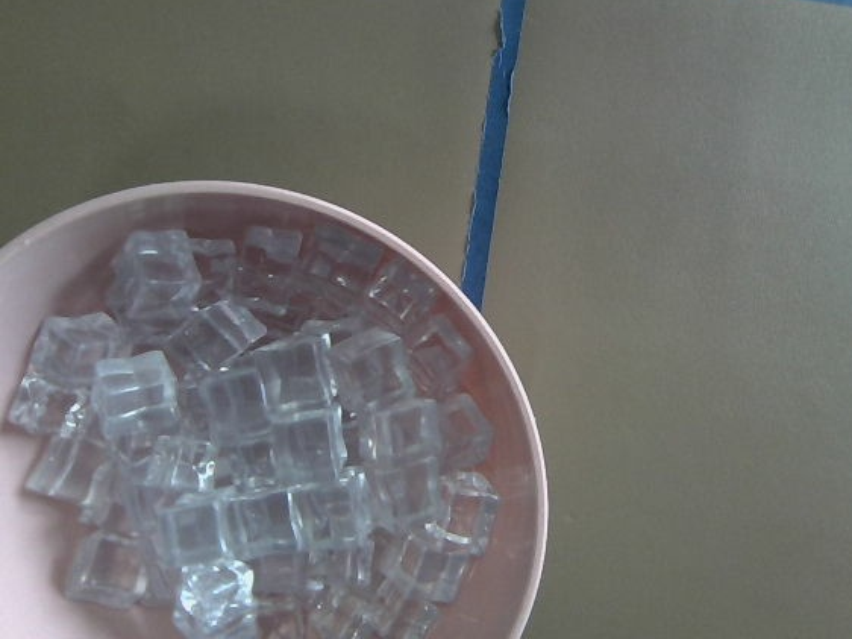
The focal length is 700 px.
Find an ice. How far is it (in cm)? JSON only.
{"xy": [106, 574], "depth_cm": 26.4}
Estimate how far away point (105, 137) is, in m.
0.300
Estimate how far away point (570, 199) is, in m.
0.307
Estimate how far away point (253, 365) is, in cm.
24.1
